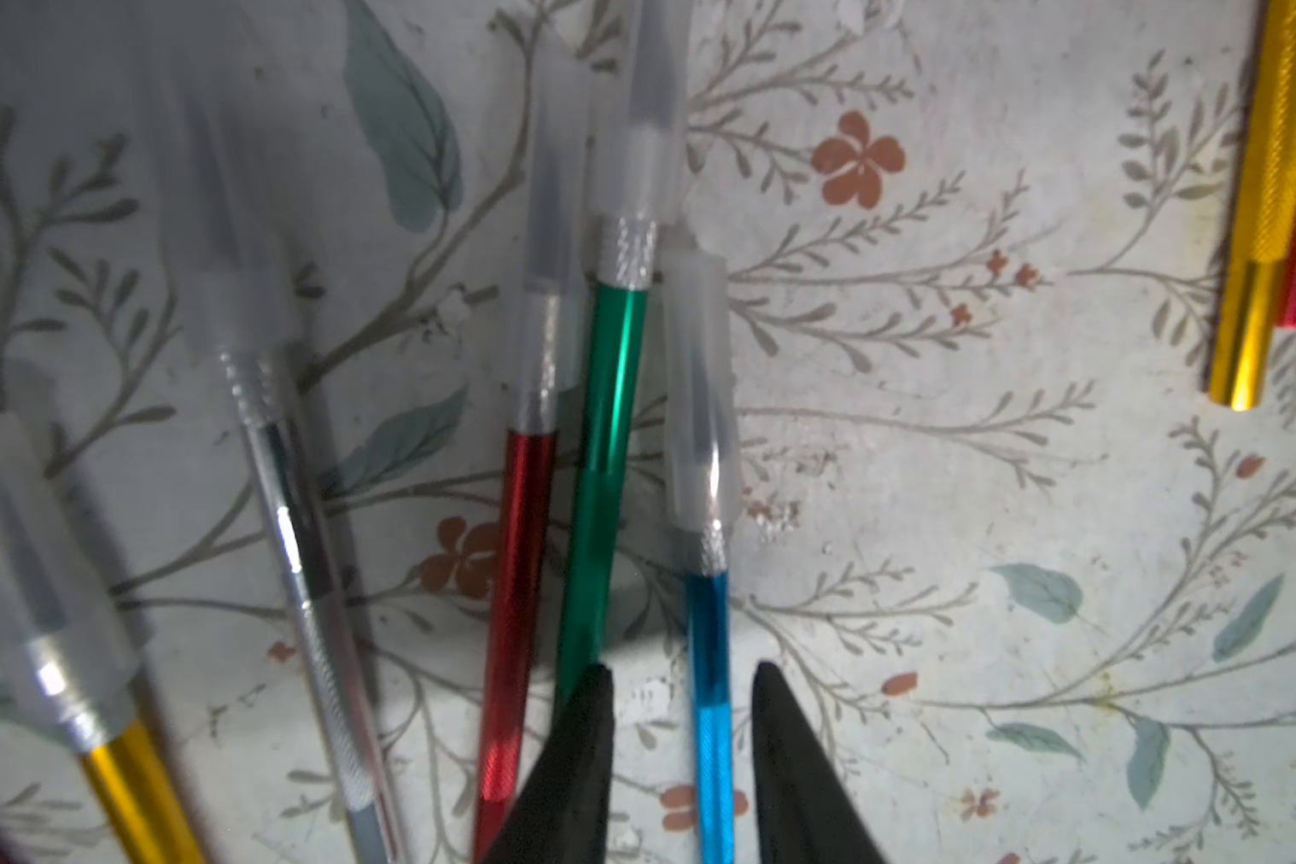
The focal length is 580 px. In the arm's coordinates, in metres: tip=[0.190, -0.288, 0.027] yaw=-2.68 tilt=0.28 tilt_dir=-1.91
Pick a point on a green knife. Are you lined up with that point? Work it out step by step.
Green knife: pixel (606, 458)
Where the gripper would land: (663, 647)
Error right in the picture ≈ -0.009 m
Error up in the picture ≈ 0.039 m
Picture right, in the arm's axes = (cos(yaw), sin(yaw)) = (cos(-2.68), sin(-2.68)) = (-0.895, -0.445)
Picture up, in the arm's axes = (-sin(yaw), cos(yaw)) = (0.445, -0.895)
Move = error right × picture right + error up × picture up = -0.009 × (-0.895, -0.445) + 0.039 × (0.445, -0.895) = (0.025, -0.031) m
Target = tip + move = (0.190, -0.288) + (0.025, -0.031) = (0.215, -0.319) m
Distance to move = √(0.025² + (-0.031)²) = 0.040 m
Lined up (within 0.02 m)? 0.040 ≥ 0.02, so no
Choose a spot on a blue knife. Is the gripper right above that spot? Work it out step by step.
Blue knife: pixel (711, 654)
Where the gripper would land: (663, 647)
Error right in the picture ≈ 0.007 m
Error up in the picture ≈ 0.002 m
Picture right, in the arm's axes = (cos(yaw), sin(yaw)) = (cos(-2.68), sin(-2.68)) = (-0.895, -0.445)
Picture up, in the arm's axes = (-sin(yaw), cos(yaw)) = (0.445, -0.895)
Move = error right × picture right + error up × picture up = 0.007 × (-0.895, -0.445) + 0.002 × (0.445, -0.895) = (-0.005, -0.005) m
Target = tip + move = (0.190, -0.288) + (-0.005, -0.005) = (0.185, -0.293) m
Distance to move = √((-0.005)² + (-0.005)²) = 0.007 m
Lined up (within 0.02 m)? 0.007 < 0.02, so yes
